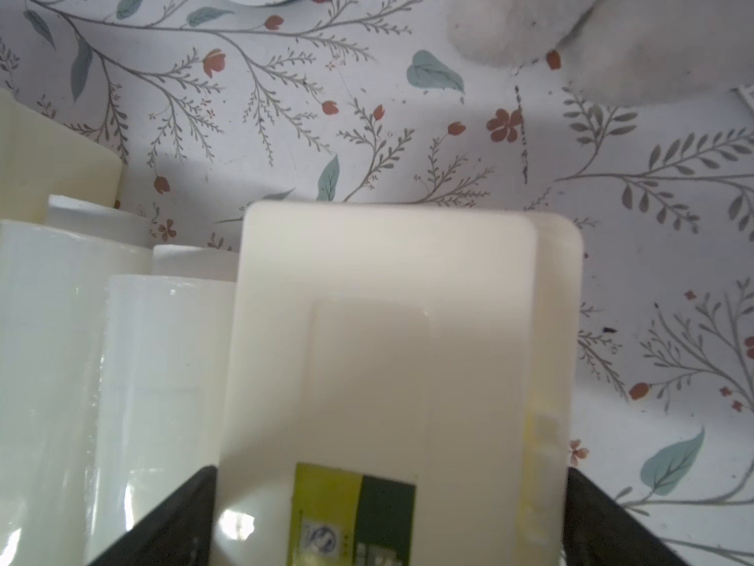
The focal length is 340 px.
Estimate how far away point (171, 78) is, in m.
0.206
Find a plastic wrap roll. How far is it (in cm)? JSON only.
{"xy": [8, 549], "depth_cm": 14.8}
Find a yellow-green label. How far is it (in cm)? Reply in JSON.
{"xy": [350, 532], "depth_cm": 8.1}
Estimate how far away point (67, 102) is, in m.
0.221
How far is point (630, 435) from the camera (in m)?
0.149
